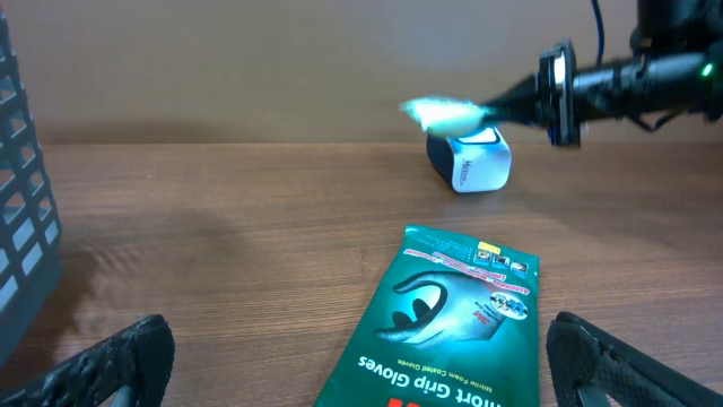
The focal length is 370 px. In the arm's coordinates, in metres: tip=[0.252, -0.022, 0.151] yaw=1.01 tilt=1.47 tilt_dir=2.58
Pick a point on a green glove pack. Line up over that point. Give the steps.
Green glove pack: at (441, 351)
Where the gripper would land: below the image
Gap right in the image ~ 0.066 m
Gap up in the image ~ 0.102 m
Image right, in the arm's axes = (cos(yaw), sin(yaw)) = (cos(1.01), sin(1.01)) = (0.532, 0.847)
Image up, in the arm's axes = (-sin(yaw), cos(yaw)) = (-0.847, 0.532)
Move = gap right * image right + gap up * image up = 0.066 * (0.532, 0.847) + 0.102 * (-0.847, 0.532) = (-0.051, 0.110) m
New position = tip + move = (0.252, -0.022) + (-0.051, 0.110) = (0.201, 0.088) m
Distance to move = sqrt((-0.051)**2 + 0.110**2) = 0.121 m
Lined up before moving (within 0.02 m)? 0.121 >= 0.02, so no
